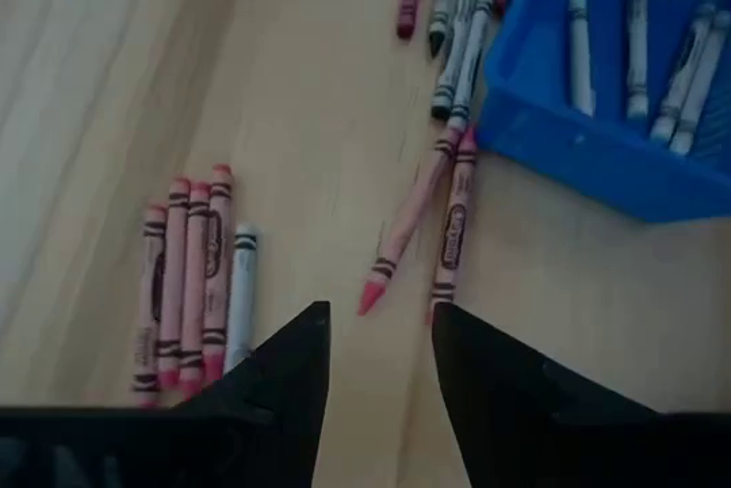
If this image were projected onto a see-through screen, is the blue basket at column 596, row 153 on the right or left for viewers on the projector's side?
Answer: right
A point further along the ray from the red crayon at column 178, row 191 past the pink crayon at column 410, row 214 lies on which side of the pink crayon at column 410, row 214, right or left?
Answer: right
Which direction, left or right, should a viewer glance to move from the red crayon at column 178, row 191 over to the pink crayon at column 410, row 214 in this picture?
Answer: right
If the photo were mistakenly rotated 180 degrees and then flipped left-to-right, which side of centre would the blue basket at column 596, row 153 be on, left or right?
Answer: right
